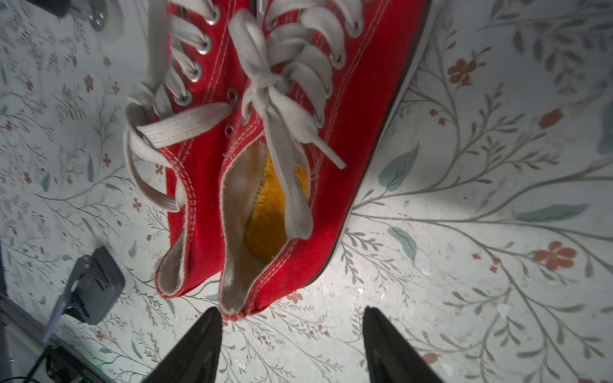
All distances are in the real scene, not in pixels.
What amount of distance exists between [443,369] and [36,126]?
511mm

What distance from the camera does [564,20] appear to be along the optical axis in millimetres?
115

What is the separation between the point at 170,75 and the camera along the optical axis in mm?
120

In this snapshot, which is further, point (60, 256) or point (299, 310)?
point (60, 256)

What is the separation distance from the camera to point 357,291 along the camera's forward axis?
0.170 meters

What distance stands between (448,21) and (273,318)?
231mm

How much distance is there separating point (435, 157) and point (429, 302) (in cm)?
8.9

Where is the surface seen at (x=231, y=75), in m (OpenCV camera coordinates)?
(-0.044, -0.063, 0.130)

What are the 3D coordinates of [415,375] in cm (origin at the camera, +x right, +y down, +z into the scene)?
(2.9, 4.6, 6.3)

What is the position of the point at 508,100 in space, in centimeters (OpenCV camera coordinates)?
(10.7, -4.5, 12.6)

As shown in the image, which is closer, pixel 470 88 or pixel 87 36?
pixel 470 88

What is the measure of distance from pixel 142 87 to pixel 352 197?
0.127 m

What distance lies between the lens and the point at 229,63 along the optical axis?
128mm

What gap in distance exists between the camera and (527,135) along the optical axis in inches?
4.96

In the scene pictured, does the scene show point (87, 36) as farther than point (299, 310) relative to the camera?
Yes

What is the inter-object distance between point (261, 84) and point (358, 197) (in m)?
0.102

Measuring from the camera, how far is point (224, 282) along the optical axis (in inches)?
4.72

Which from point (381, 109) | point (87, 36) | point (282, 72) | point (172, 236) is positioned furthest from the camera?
point (87, 36)

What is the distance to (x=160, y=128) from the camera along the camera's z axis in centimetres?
10.8

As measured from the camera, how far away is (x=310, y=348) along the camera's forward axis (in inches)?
7.51

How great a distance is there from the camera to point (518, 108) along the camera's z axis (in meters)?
0.125

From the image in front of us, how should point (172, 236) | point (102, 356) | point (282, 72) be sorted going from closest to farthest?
point (282, 72) → point (172, 236) → point (102, 356)

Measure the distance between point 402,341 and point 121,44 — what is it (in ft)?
1.016
